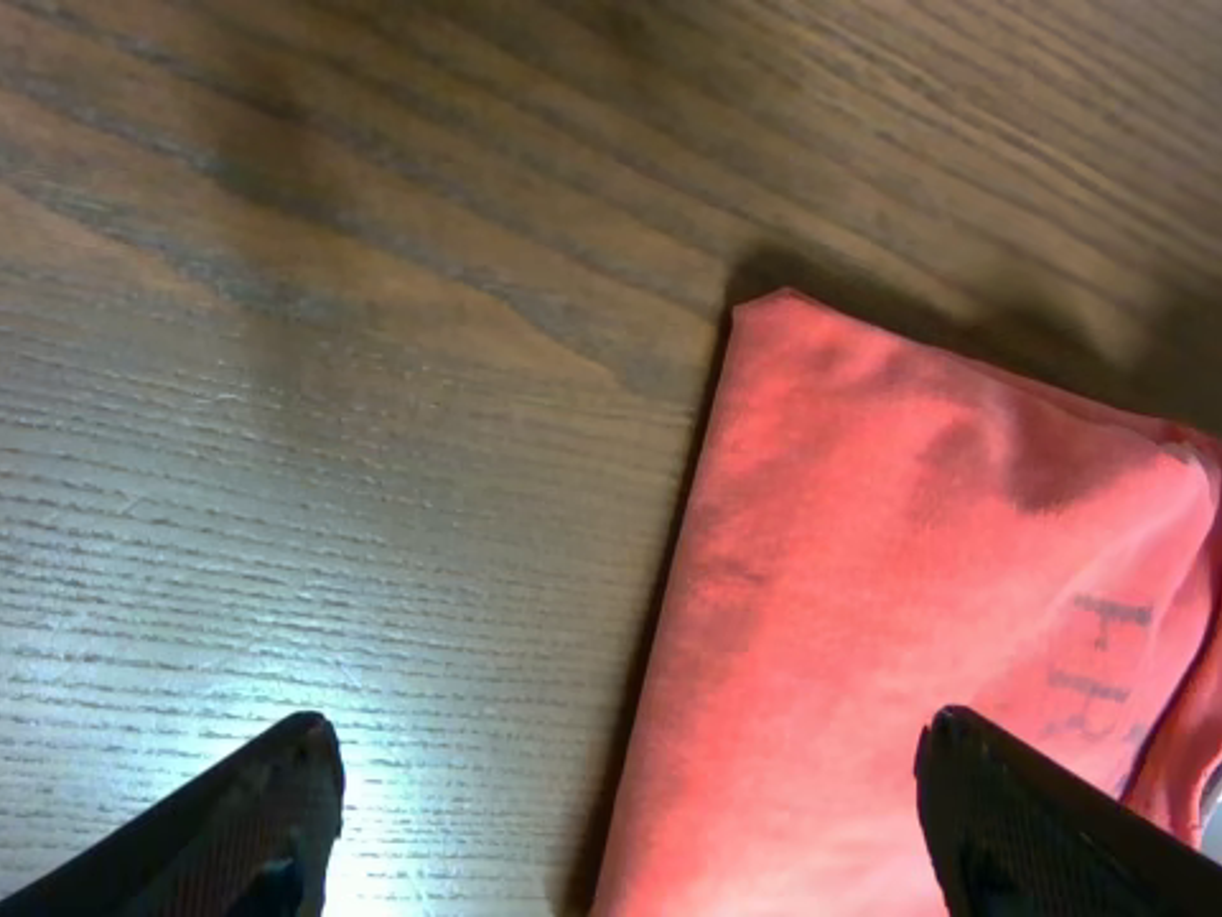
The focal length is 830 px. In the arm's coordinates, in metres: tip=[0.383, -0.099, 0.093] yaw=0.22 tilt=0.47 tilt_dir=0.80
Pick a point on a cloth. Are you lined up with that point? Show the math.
Cloth: pixel (978, 543)
Spot straight below the gripper: (450, 525)
Gap right in the picture ≈ 0.117 m
Gap up in the picture ≈ -0.006 m
Picture right, in the arm's axes = (cos(yaw), sin(yaw)) = (cos(0.22), sin(0.22)) = (0.976, 0.218)
Picture up, in the arm's axes = (-sin(yaw), cos(yaw)) = (-0.218, 0.976)
Move = gap right · picture right + gap up · picture up = 0.117 · (0.976, 0.218) + (-0.006) · (-0.218, 0.976) = (0.116, 0.020) m
Goal = tip + move = (0.383, -0.099) + (0.116, 0.020) = (0.499, -0.079) m
Length of the move = √(0.116² + 0.020²) = 0.118 m
Lined up (within 0.02 m)? 0.118 ≥ 0.02, so no
